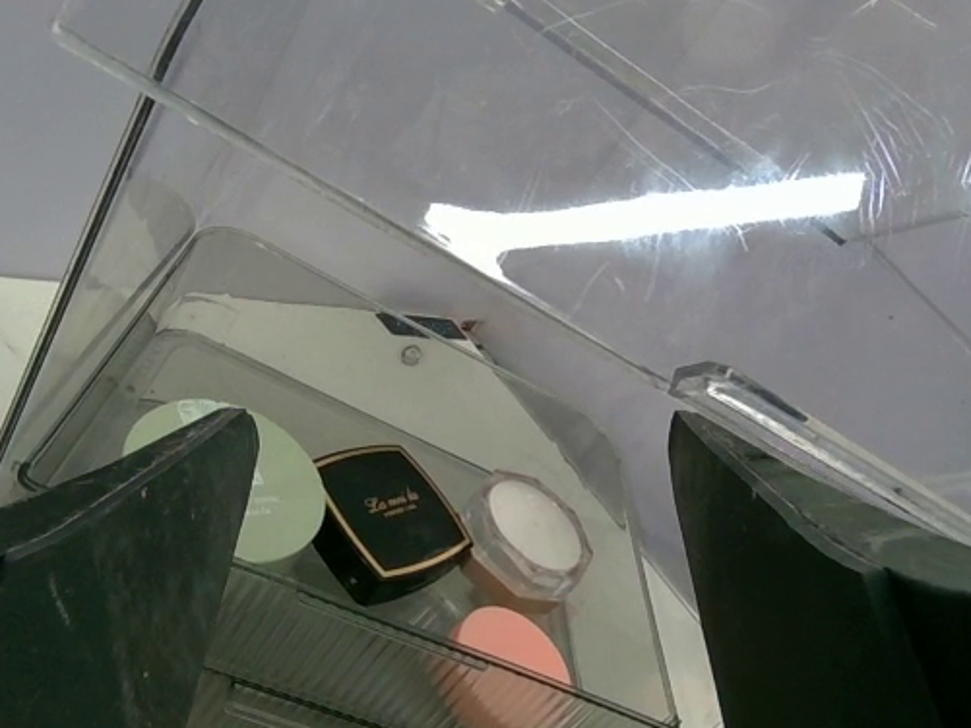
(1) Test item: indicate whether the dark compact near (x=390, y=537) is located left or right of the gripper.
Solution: left
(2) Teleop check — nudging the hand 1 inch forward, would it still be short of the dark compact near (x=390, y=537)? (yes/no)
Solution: yes
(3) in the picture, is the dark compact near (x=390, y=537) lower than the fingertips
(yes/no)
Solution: yes
